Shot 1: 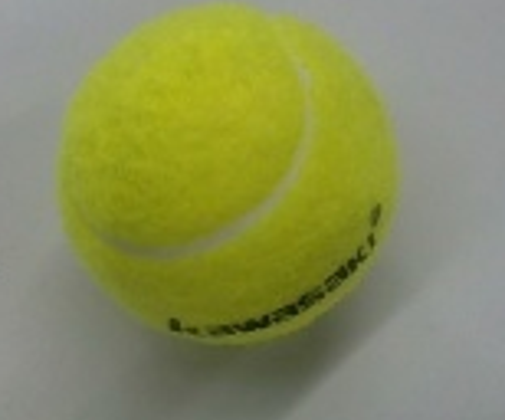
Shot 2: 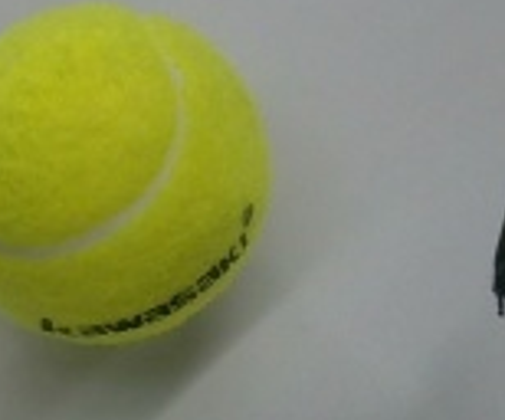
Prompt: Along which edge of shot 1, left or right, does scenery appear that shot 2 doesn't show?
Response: Left

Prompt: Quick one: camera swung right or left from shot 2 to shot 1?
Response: Left

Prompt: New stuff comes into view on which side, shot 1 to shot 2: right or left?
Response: Right

